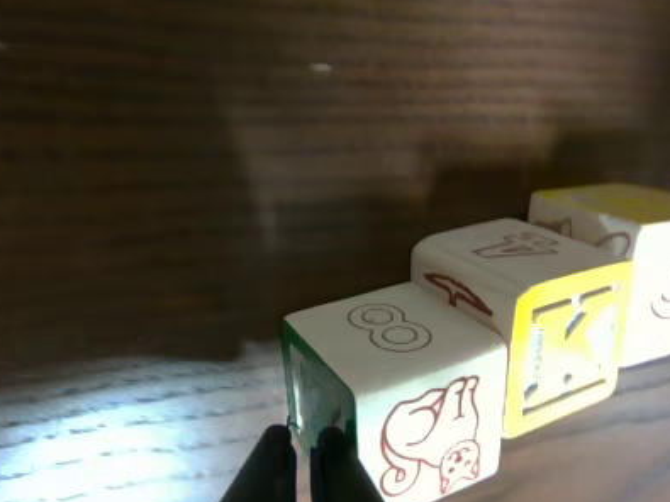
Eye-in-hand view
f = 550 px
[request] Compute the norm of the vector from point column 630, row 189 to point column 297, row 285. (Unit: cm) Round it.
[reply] 8 cm.
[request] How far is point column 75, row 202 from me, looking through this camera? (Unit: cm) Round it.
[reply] 9 cm.
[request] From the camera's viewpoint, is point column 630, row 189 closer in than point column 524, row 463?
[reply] Yes.
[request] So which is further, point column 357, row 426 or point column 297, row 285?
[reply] Point column 297, row 285.
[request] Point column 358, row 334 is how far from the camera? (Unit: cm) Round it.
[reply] 10 cm.
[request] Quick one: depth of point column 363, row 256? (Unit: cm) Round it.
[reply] 11 cm.
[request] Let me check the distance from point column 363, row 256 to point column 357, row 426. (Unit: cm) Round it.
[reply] 4 cm.
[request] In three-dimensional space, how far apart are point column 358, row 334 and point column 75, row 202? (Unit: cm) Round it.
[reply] 5 cm.
